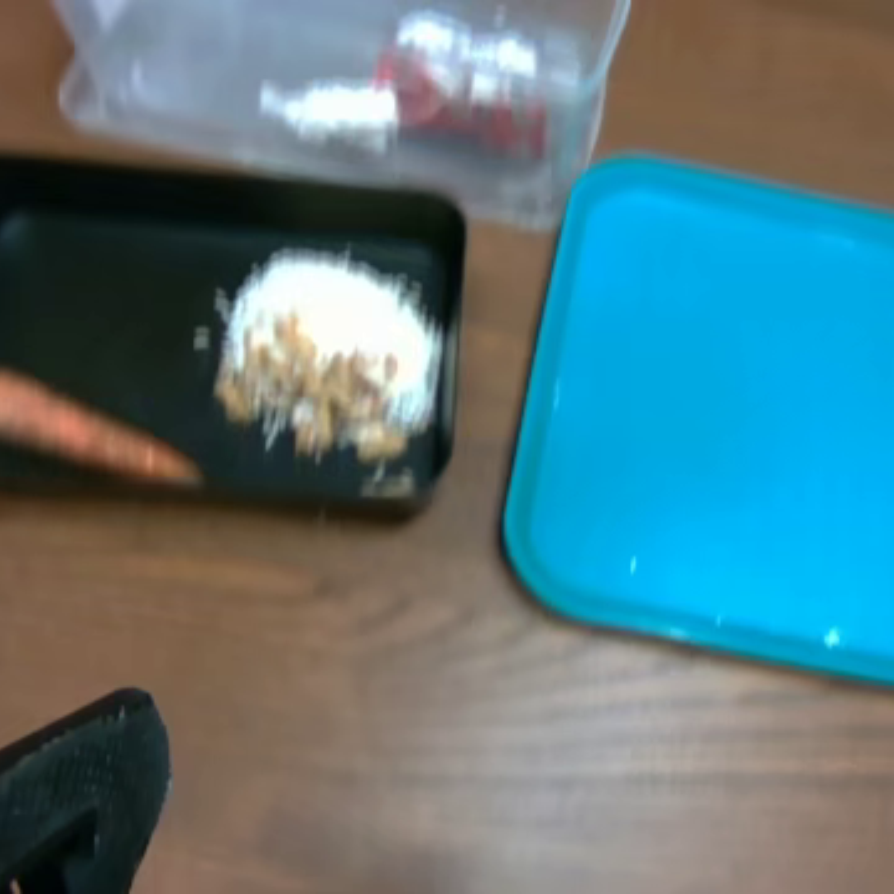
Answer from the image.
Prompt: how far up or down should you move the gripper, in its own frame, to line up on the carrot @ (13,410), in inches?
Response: 2.7 down

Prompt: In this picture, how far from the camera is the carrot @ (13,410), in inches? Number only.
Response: 13.9

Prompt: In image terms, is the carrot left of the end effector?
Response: yes

